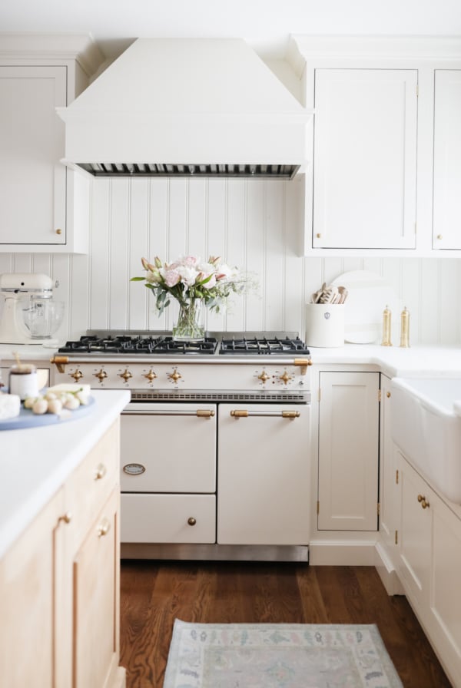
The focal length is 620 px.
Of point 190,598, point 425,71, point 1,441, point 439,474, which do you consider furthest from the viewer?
point 425,71

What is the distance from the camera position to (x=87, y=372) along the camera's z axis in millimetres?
2672

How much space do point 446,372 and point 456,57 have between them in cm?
155

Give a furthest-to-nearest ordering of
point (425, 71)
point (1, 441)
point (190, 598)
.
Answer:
point (425, 71) → point (190, 598) → point (1, 441)

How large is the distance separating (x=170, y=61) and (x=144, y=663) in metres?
2.49

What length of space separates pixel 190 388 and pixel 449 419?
1.33 metres

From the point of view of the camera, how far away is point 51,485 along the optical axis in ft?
3.20

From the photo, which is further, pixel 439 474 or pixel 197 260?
pixel 197 260

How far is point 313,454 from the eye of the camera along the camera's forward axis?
8.96ft

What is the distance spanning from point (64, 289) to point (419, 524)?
2.15 m

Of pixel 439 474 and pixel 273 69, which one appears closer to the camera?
pixel 439 474

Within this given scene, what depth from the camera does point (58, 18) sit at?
108 inches

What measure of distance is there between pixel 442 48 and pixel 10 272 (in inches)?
94.9

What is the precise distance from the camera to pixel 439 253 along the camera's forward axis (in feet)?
9.70

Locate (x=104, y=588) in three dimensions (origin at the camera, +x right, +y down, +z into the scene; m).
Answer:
(-0.31, 0.60, 1.52)

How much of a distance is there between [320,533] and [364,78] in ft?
6.91

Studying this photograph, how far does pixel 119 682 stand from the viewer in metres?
1.70

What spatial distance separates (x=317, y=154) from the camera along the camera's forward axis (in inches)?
115

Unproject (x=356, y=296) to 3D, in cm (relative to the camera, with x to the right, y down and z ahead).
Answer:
(66, -25, 327)

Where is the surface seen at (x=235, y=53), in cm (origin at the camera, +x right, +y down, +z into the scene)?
(2, -134, 285)

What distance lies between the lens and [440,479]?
160cm

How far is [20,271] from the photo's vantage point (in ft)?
10.8

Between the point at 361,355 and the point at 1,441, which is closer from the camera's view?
the point at 1,441
